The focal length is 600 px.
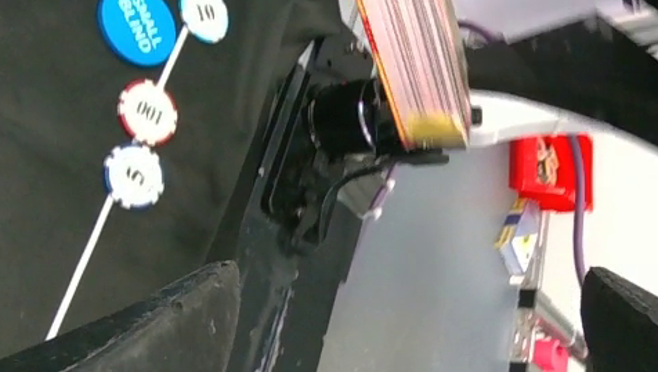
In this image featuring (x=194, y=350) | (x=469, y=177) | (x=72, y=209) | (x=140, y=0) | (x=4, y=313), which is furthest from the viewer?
(x=469, y=177)

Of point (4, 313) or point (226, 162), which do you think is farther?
point (226, 162)

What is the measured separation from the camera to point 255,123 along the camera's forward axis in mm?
460

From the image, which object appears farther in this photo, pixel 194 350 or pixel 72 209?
pixel 72 209

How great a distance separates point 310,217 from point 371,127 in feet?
0.301

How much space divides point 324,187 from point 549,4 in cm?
40.4

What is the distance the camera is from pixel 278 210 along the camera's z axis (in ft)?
1.548

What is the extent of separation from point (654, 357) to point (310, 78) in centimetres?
43.4

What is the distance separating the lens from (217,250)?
0.428m

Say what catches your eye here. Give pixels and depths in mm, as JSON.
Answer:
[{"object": "blue disc", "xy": [134, 18], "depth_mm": 391}]

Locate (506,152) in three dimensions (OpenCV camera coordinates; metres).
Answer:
(0.253, -0.048, 0.829)

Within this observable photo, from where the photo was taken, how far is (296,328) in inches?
18.85

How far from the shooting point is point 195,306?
12.4 cm

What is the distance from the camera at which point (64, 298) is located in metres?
0.346

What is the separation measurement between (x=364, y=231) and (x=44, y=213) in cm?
28.4

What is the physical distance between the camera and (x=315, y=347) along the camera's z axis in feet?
1.619

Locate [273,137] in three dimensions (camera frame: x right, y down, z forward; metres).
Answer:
(-0.041, -0.037, 0.473)

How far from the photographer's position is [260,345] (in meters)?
0.451
